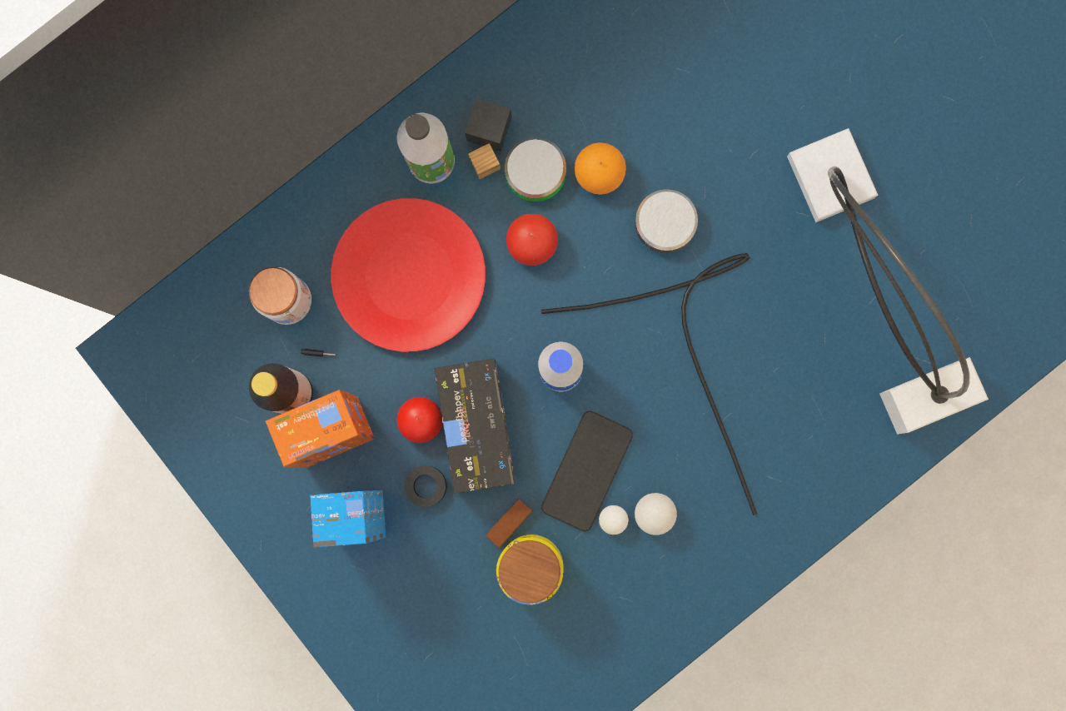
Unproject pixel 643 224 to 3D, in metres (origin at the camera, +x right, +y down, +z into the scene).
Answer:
(0.151, -0.180, 2.046)

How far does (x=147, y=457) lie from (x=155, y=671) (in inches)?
15.48

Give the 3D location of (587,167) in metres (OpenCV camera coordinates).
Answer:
(0.074, -0.255, 2.027)

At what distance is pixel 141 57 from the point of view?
1.774m

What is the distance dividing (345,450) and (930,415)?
790mm

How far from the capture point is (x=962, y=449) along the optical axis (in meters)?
2.745

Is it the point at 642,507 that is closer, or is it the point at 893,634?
the point at 642,507

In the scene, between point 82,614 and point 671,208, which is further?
point 82,614

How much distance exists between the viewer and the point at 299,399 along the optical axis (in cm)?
198.1

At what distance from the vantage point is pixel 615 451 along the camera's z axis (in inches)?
80.59

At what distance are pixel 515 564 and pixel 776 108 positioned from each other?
734mm

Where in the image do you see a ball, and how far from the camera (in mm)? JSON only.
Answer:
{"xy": [655, 514], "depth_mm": 1990}

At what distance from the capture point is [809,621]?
272.5cm

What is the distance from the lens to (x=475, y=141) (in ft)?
6.834

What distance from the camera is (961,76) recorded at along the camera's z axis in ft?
6.853

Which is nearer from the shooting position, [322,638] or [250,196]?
[322,638]

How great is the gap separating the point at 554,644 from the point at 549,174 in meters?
0.644

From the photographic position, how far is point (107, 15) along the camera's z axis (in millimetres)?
1627
